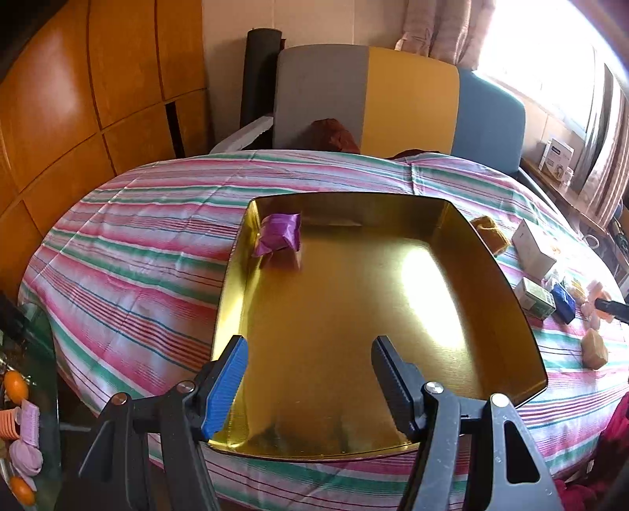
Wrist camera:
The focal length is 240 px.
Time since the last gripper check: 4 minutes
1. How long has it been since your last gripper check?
It has been 4 minutes since my last gripper check.
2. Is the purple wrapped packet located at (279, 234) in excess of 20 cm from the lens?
Yes.
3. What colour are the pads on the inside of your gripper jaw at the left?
Blue
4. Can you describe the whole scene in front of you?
I see a shiny gold tray with a small purple wrapped item in it, resting on a round table with a striped cloth. Several small boxes and blocks sit to the right of the tray, and my dark gripper jaws are at the bottom of the view. Behind the table are a chair with a grey, yellow and blue back, wood panelling on the left and a bright window with curtains on the right.
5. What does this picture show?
It shows my gripper reaching over a table with a striped cloth, where a gold tray holds a small wrapped item and other small objects sit nearby.
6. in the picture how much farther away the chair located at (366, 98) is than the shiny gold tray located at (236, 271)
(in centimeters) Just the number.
52.6
